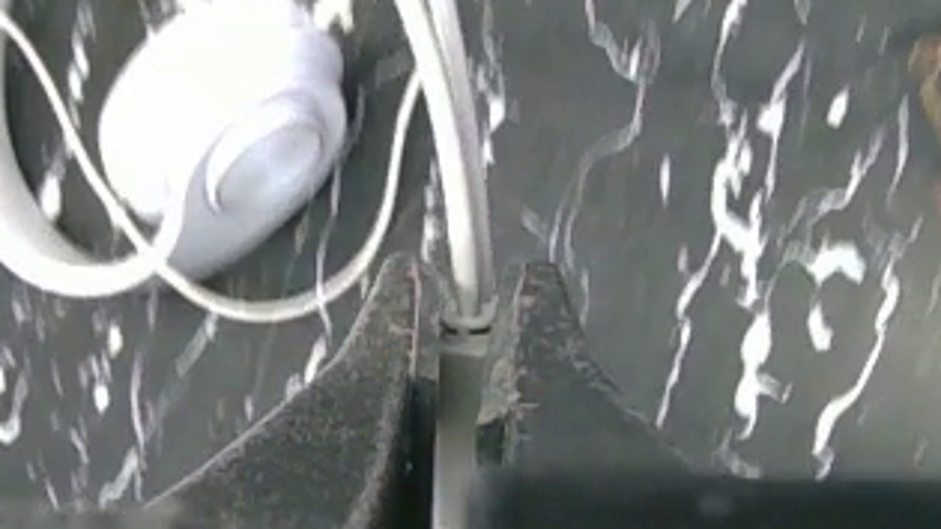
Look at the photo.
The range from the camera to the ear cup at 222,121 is 0.417 m.
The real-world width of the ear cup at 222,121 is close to 0.087 m.
